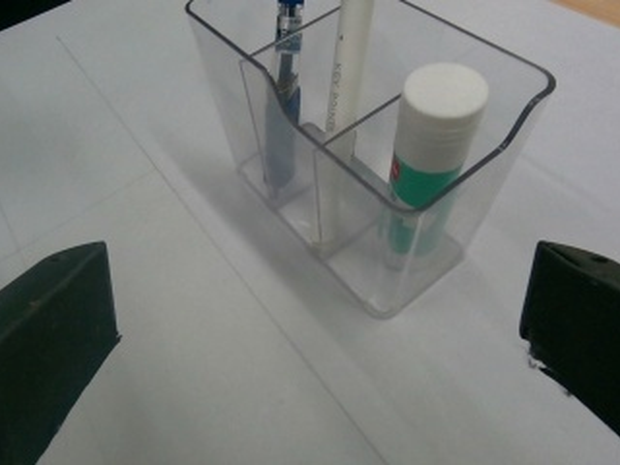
### What is the direct line distance between the glue stick @ (x=429, y=154) and the white pen @ (x=343, y=74)? Measure in millimeters.
The distance is about 55 mm.

### Figure out whether the white pen @ (x=343, y=74) or the glue stick @ (x=429, y=154) is nearer the camera.
It's the glue stick.

### how far point (x=88, y=192) from point (x=369, y=369)
Measure in millimeters.
They're about 193 mm apart.

### Of point (x=88, y=192) and point (x=334, y=208), which lies nearer to the camera?
point (x=334, y=208)

### how far apart point (x=469, y=291) and point (x=119, y=351)
Measure in millimeters.
My estimate is 167 mm.

